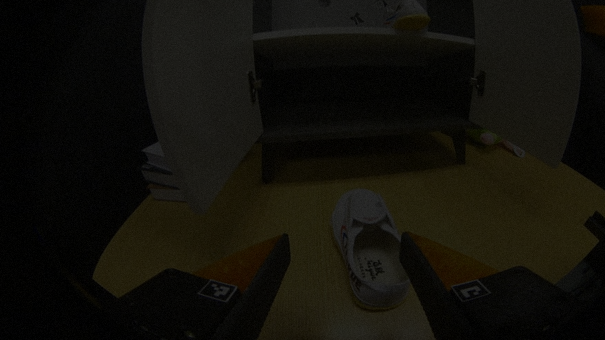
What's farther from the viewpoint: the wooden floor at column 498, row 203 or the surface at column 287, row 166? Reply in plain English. The more distant is the surface at column 287, row 166.
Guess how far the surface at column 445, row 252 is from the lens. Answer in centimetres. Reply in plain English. Roughly 10.5 centimeters from the viewpoint.
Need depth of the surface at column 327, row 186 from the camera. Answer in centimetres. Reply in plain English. Roughly 45.6 centimeters.
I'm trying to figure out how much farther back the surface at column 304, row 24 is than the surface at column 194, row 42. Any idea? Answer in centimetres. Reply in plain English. 34.7 centimeters farther.
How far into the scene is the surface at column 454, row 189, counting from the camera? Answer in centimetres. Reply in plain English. Maybe 35.7 centimeters.
